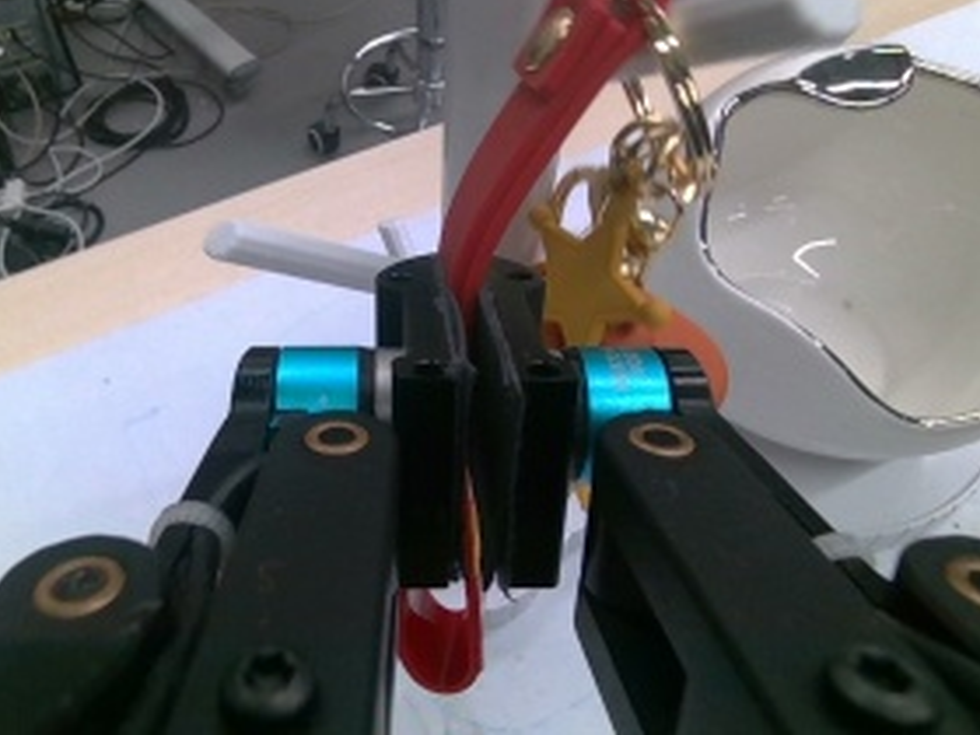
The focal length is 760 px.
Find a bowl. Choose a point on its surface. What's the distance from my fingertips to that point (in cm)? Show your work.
Where the fingertips would meet: pixel (450, 365), depth ~ 11.4 cm
Bowl: pixel (894, 264), depth ~ 27.6 cm
Ahead = object depth - fingertip depth = 27.6 - 11.4 = 16.2 cm
Right of the fingertips ~ 17.6 cm
Down from the fingertips ~ -2.6 cm
Distance = sqrt(ahead**2 + right**2 + down**2) = sqrt(16.2**2 + 17.6**2 + (-2.6)**2) = 24.1 cm
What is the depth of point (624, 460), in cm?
7.2
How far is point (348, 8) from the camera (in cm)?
172.1
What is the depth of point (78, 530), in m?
0.268
